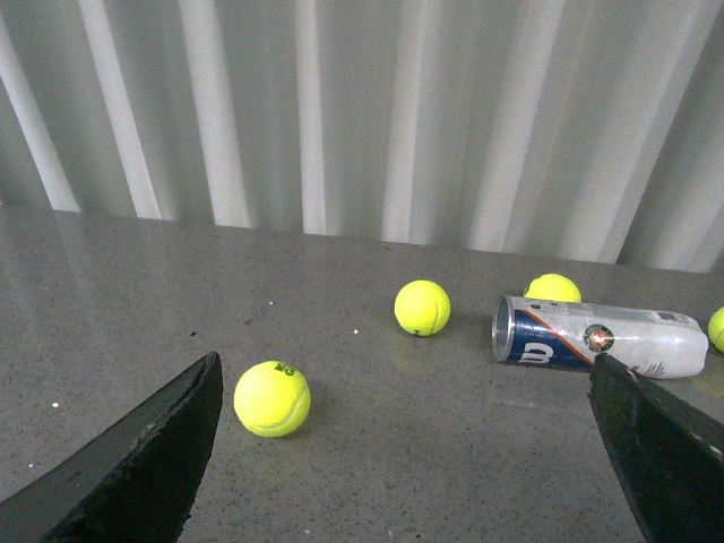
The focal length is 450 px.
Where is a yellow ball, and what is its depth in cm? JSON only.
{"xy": [273, 398], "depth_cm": 37.6}
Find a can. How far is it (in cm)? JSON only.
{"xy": [539, 333], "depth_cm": 47.3}
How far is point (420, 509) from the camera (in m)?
0.357
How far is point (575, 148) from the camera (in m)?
0.662
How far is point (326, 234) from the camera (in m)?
0.762
